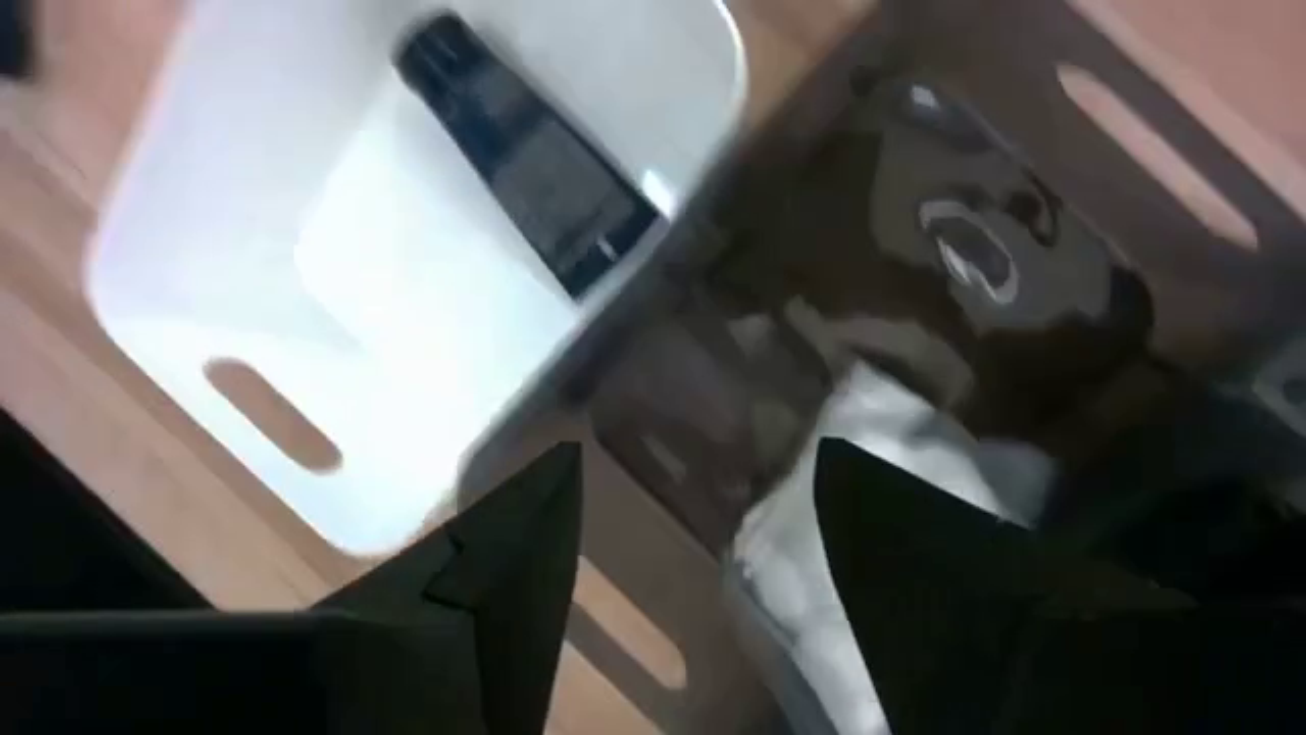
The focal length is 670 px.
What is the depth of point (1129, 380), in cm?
21.1
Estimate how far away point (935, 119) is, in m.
0.209
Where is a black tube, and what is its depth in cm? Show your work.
Location: (521, 152)
Endpoints: (409, 38), (619, 260)
Size in the image = sqrt((619 - 409)^2 + (260 - 38)^2) = 306 px
Actual size: about 10.0 cm
Distance from the camera = focal length * actual size / size in the image = 670 * 10.0 / 306 = 21.9 cm
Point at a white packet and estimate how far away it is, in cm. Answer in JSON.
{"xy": [794, 582], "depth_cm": 19.5}
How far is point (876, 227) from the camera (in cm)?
22.1
